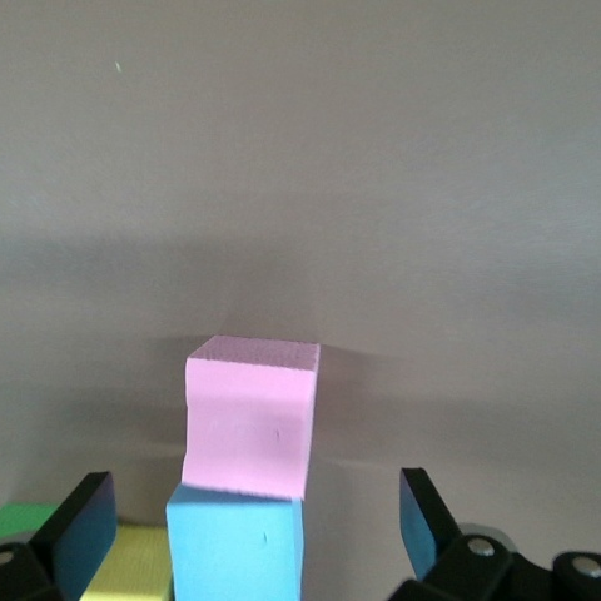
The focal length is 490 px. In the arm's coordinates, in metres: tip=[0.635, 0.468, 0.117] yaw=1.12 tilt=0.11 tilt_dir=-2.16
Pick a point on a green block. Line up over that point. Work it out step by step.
Green block: at (15, 518)
Where the gripper would land: (277, 424)
Error right in the picture ≈ -0.167 m
Error up in the picture ≈ -0.081 m
Picture right, in the arm's axes = (cos(yaw), sin(yaw)) = (cos(1.12), sin(1.12)) = (0.436, 0.900)
Picture up, in the arm's axes = (-sin(yaw), cos(yaw)) = (-0.900, 0.436)
Move = error right * picture right + error up * picture up = -0.167 * (0.436, 0.900) + (-0.081) * (-0.900, 0.436) = (0.000, -0.186) m
Goal = tip + move = (0.635, 0.468) + (0.000, -0.186) = (0.635, 0.282) m
Distance to move = sqrt(0.000^2 + (-0.186)^2) = 0.186 m
Already lined up (within 0.02 m)? 0.186 >= 0.02, so no
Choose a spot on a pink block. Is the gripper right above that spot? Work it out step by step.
Pink block: at (252, 387)
Where the gripper would land: (277, 424)
Error right in the picture ≈ -0.011 m
Error up in the picture ≈ 0.017 m
Picture right, in the arm's axes = (cos(yaw), sin(yaw)) = (cos(1.12), sin(1.12)) = (0.436, 0.900)
Picture up, in the arm's axes = (-sin(yaw), cos(yaw)) = (-0.900, 0.436)
Move = error right * picture right + error up * picture up = -0.011 * (0.436, 0.900) + 0.017 * (-0.900, 0.436) = (-0.020, -0.002) m
Goal = tip + move = (0.635, 0.468) + (-0.020, -0.002) = (0.615, 0.466) m
Distance to move = sqrt((-0.020)^2 + (-0.002)^2) = 0.02010 m
Lined up (within 0.02 m)? 0.02010 >= 0.02, so no
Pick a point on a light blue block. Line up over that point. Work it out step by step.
Light blue block: at (234, 544)
Where the gripper would land: (277, 424)
Error right in the picture ≈ -0.023 m
Error up in the picture ≈ -0.061 m
Picture right, in the arm's axes = (cos(yaw), sin(yaw)) = (cos(1.12), sin(1.12)) = (0.436, 0.900)
Picture up, in the arm's axes = (-sin(yaw), cos(yaw)) = (-0.900, 0.436)
Move = error right * picture right + error up * picture up = -0.023 * (0.436, 0.900) + (-0.061) * (-0.900, 0.436) = (0.045, -0.047) m
Goal = tip + move = (0.635, 0.468) + (0.045, -0.047) = (0.680, 0.421) m
Distance to move = sqrt(0.045^2 + (-0.047)^2) = 0.065 m
Already lined up (within 0.02 m)? 0.065 >= 0.02, so no
